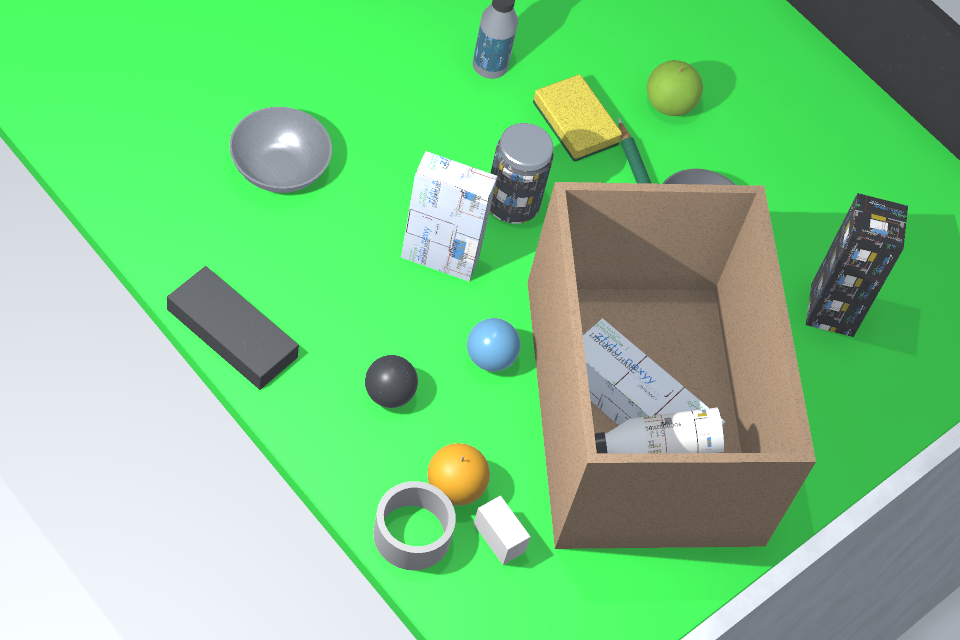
[request] what depth is the box located at (448, 215) at
In meters, please. Number only.
[reply] 2.34
[request] what depth is the block located at (501, 530) at
In meters, please. Number only.
[reply] 2.21
[request] Compute the depth of the sponge located at (577, 117) in camera coordinates. In meters, please. Number only.
[reply] 2.58
